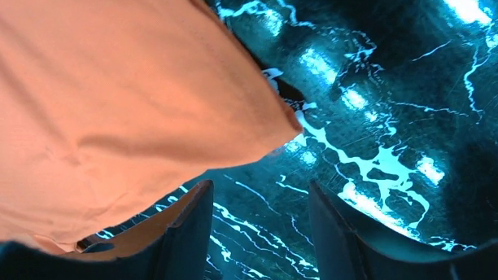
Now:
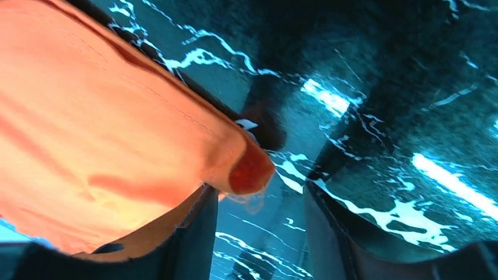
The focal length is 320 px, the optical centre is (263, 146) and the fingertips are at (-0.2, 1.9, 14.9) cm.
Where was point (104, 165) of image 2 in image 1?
[107, 121]
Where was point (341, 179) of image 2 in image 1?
[340, 127]
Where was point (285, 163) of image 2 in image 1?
[296, 112]
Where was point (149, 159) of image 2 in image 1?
[163, 112]
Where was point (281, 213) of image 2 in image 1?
[277, 170]
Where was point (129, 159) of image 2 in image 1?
[141, 113]
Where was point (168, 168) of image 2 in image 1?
[182, 123]
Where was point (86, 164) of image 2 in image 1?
[86, 121]
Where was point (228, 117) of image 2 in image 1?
[259, 67]
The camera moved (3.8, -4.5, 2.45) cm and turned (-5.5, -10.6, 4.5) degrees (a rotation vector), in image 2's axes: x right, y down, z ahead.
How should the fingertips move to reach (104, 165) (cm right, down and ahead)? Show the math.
In image 1: (107, 121)
Lens distortion: small
Corrected for the turn = (107, 121) rotated by (5.5, 10.6, -4.5) degrees = (171, 102)
Disparity in x = 171 - 104 = 67 px
Pixels from centre = 171 - 263 = -92 px
Depth = (focal length × move right - pixels from centre × move ahead) / disparity = (320 × 3.8 - (-92) × 2.45) / 67 = (1216 - (-225.4)) / 67 = 1441.4 / 67 = 21.5 cm
Right of the camera = (x - centre x) × depth / focal length = (104 - 263) × 21.5 / 320 = -10.7 cm
Down from the camera = (y - centre y) × depth / focal length = (165 - 146) × 21.5 / 320 = 1.3 cm
From the fingertips = (right, down, depth) - fingertips = (-10.7, 1.3, 21.5) - (-0.2, 1.9, 14.9) = (-10.5, -0.6, 6.6) cm
Between the fingers? no
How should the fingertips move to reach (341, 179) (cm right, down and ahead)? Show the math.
In image 1: (340, 127)
Lens distortion: small
Corrected for the turn = (340, 127) rotated by (5.5, 10.6, -4.5) degrees = (404, 85)
Disparity in y = 85 - 179 = -94 px
Pixels from centre = 85 - 146 = -61 px
Depth = (focal length × move down - pixels from centre × move ahead) / disparity = (320 × (-4.5) - (-61) × 2.45) / (-94) = (-1440 - (-149.45)) / (-94) = -1290.55 / (-94) = 13.7 cm
Right of the camera = (x - centre x) × depth / focal length = (341 - 263) × 13.7 / 320 = 3.3 cm
Down from the camera = (y - centre y) × depth / focal length = (179 - 146) × 13.7 / 320 = 1.4 cm
From the fingertips = (right, down, depth) - fingertips = (3.3, 1.4, 13.7) - (-0.2, 1.9, 14.9) = (3.5, -0.5, -1.2) cm
Between the fingers? maybe
